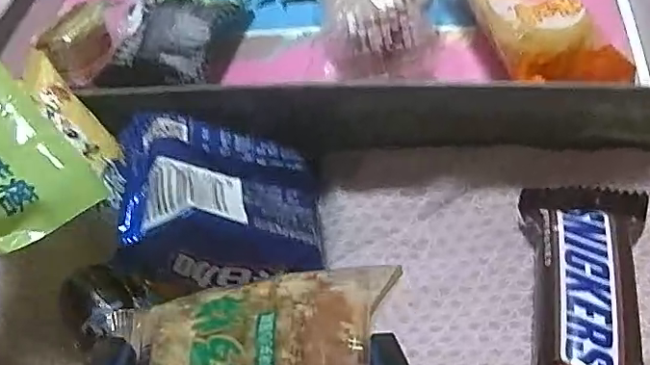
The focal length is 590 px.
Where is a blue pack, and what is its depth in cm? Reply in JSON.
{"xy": [217, 205], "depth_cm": 16.2}
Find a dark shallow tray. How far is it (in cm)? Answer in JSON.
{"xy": [318, 118], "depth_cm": 19.5}
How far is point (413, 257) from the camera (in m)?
0.178
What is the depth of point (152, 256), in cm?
16.3
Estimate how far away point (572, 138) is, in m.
0.170
